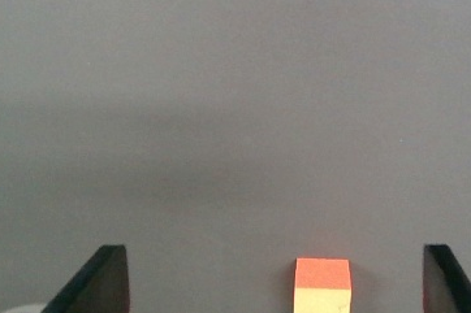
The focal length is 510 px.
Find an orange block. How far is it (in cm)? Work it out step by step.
Position in the image: (323, 278)
Edges: (294, 298), (350, 300)
Apparent span = √((350 − 294)² + (300 − 298)²) = 56 px
Real span ≈ 5.9 cm
Distance from the camera = focal length × real span ÷ apparent span = 510 × 5.9 ÷ 56 = 53.7 cm
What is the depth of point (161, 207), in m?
0.583
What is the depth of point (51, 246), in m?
0.596
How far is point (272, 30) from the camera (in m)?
0.542
